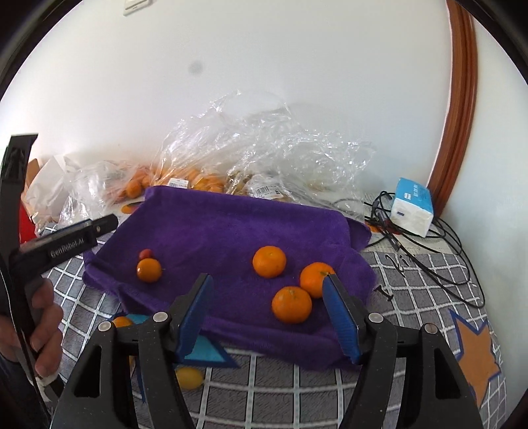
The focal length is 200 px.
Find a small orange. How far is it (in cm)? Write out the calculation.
Location: (292, 301)
Endpoints: (271, 304), (312, 304)
Size in the image = 312 − 271 = 41 px
True size ≈ 4.1 cm
Depth = focal length × true size / size in the image = 200 × 4.1 / 41 = 20.0 cm
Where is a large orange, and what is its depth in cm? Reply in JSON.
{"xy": [312, 276], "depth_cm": 21.4}
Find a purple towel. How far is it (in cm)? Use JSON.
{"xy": [195, 233], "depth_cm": 30.1}
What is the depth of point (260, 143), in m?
0.381
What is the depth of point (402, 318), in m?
0.189
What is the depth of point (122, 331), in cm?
6.2
